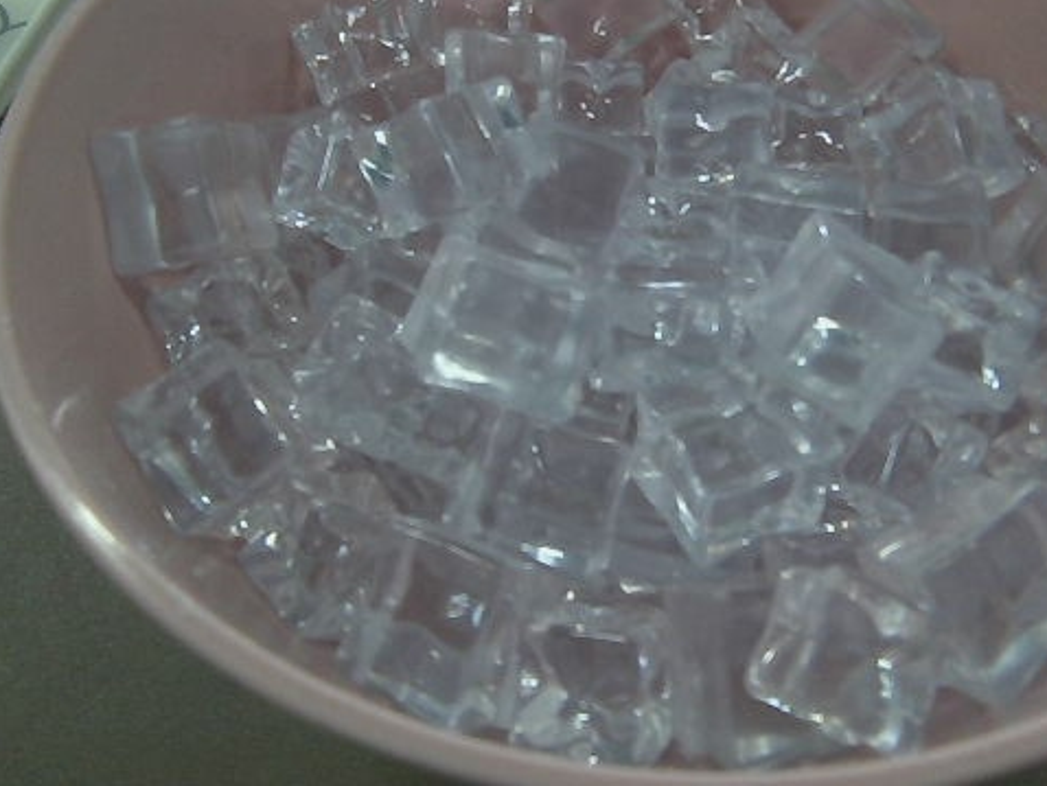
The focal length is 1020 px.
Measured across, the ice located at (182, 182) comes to 1.2 in.
